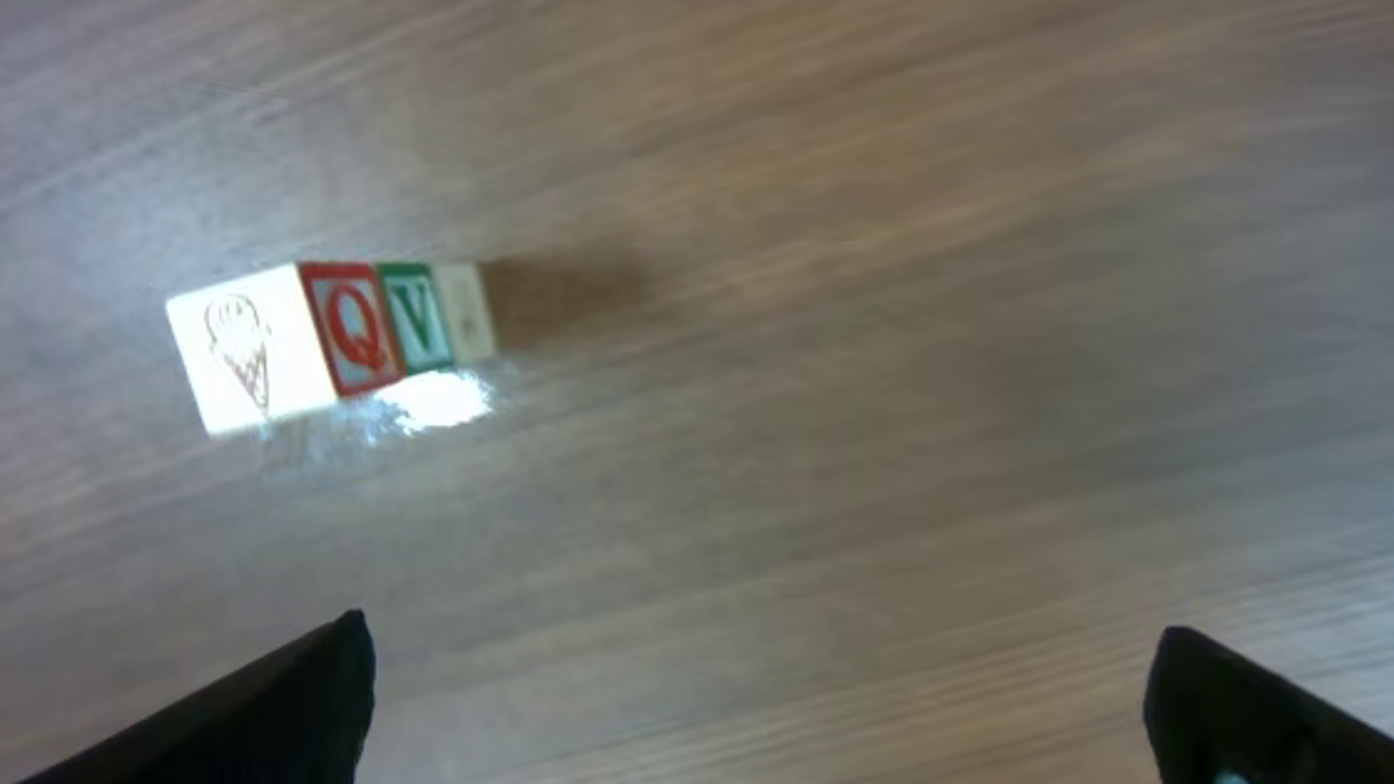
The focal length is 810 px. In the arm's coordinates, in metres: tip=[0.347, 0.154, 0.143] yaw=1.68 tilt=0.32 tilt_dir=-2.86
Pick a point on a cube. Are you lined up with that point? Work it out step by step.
Cube: pixel (309, 332)
Spot straight below the gripper: (789, 427)
Error right in the image: about -0.093 m
Error up in the image: about 0.033 m
Image right, in the arm's axes = (cos(yaw), sin(yaw)) = (cos(1.68), sin(1.68)) = (-0.109, 0.994)
Image up, in the arm's axes = (-sin(yaw), cos(yaw)) = (-0.994, -0.109)
Move = error right * image right + error up * image up = -0.093 * (-0.109, 0.994) + 0.033 * (-0.994, -0.109) = (-0.023, -0.096) m
New position = tip + move = (0.347, 0.154) + (-0.023, -0.096) = (0.324, 0.058) m
Length of the move = sqrt((-0.023)^2 + (-0.096)^2) = 0.099 m
Lined up (within 0.02 m)? 0.099 >= 0.02, so no
